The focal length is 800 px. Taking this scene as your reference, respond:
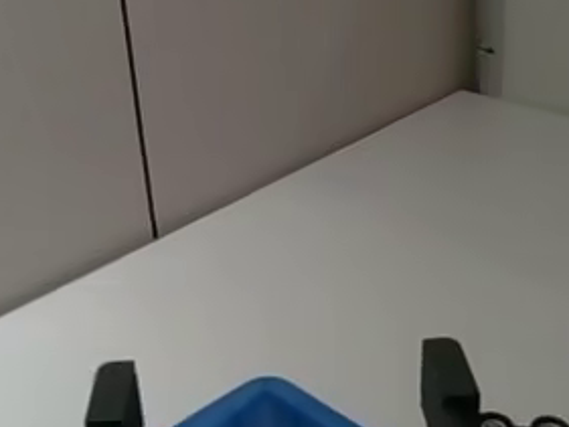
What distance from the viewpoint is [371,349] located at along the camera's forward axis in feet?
1.648

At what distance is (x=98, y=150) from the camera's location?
57.0 centimetres

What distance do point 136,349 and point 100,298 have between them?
2.52 inches

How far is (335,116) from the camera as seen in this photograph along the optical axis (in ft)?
2.482

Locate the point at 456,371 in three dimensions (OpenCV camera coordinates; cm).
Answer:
(3.7, 3.4, 17.9)

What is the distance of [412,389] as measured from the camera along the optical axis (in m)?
0.470

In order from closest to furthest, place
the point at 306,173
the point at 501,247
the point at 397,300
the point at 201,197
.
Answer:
the point at 397,300
the point at 501,247
the point at 201,197
the point at 306,173

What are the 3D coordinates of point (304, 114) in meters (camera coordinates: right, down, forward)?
(0.018, -0.091, 0.723)

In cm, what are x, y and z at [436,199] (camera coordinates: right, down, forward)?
(12.5, -1.3, 66.7)

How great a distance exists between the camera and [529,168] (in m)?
0.711

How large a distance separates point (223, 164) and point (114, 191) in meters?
0.109

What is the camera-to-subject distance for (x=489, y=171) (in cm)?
71.0

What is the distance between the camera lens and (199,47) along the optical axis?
0.608 meters

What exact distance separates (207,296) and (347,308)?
95 mm

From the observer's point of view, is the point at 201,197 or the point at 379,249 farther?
the point at 201,197

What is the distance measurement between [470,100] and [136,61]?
0.425 metres

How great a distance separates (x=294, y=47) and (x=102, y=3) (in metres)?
0.202

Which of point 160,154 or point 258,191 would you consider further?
point 258,191

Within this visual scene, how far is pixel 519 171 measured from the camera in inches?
27.87

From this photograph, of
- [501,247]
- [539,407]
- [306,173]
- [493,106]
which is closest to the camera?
[539,407]

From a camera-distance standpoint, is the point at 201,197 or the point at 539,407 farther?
the point at 201,197

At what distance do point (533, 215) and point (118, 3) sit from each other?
14.05 inches

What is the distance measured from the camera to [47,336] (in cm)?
52.0
